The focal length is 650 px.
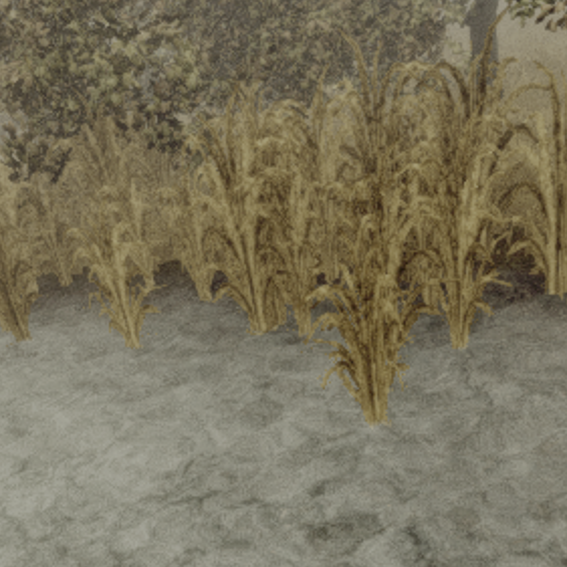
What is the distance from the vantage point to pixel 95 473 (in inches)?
166

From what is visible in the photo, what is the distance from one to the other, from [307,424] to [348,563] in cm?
129

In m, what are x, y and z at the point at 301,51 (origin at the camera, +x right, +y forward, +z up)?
(0.16, 9.61, 3.11)

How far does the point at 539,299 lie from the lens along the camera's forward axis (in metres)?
5.57

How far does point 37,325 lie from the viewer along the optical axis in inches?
269

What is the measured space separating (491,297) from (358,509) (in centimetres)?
273

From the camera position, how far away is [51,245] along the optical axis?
25.1ft

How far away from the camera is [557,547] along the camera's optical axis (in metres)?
3.18

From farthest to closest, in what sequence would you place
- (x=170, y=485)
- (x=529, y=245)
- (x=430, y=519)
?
(x=529, y=245) → (x=170, y=485) → (x=430, y=519)

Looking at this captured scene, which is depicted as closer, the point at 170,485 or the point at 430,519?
the point at 430,519

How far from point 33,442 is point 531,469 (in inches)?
135

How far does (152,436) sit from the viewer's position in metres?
4.52

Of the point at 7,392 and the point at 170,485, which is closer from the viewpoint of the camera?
the point at 170,485

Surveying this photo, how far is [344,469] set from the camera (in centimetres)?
393

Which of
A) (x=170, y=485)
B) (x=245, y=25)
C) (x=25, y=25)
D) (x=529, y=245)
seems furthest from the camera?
(x=245, y=25)

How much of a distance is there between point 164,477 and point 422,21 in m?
7.81

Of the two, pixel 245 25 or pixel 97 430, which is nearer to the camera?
pixel 97 430

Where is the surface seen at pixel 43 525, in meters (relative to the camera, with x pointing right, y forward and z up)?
(-1.52, 3.75, -1.54)

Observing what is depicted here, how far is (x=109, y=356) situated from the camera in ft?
19.2

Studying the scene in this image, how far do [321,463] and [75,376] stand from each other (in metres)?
2.66

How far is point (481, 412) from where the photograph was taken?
427cm

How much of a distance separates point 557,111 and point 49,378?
4526 mm

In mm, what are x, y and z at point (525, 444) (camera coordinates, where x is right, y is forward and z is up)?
(1382, 3924, -972)
